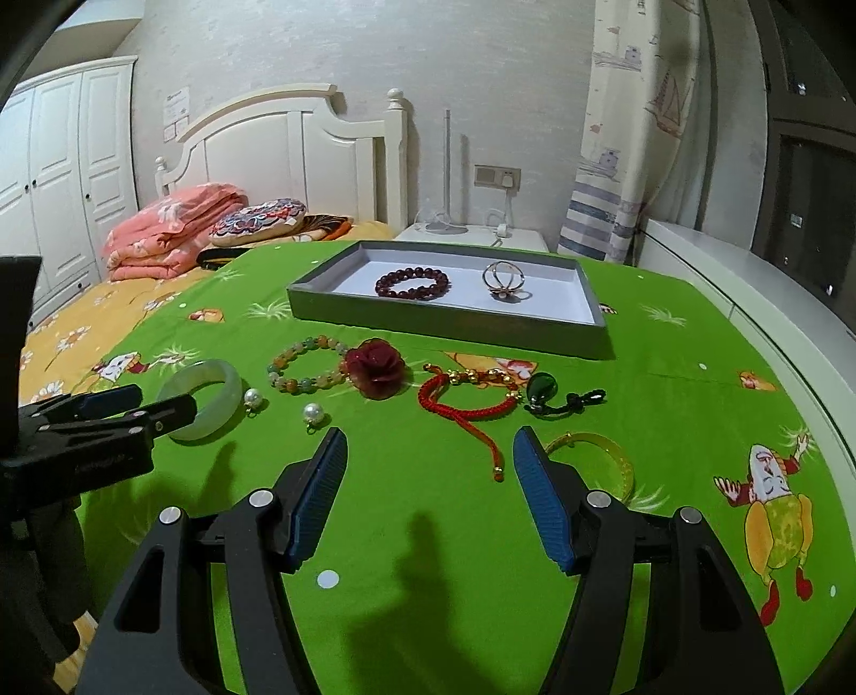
Compared with the green cartoon-print cloth near (450, 597), the red flower is, in distance from the camera, farther.
The way the green cartoon-print cloth near (450, 597) must go, vertically in the frame, to land at the red flower is up.
